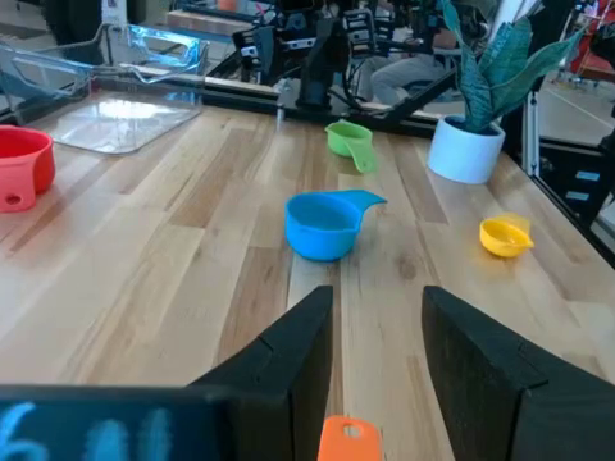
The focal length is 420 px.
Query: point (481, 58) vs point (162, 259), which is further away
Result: The farther one is point (481, 58).
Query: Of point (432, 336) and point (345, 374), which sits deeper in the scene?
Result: Point (345, 374) is the more distant one.
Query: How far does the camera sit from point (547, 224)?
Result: 0.51 meters or so.
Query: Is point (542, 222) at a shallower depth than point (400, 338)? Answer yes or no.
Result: no
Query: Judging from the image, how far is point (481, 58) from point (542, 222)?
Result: It's about 0.23 meters.
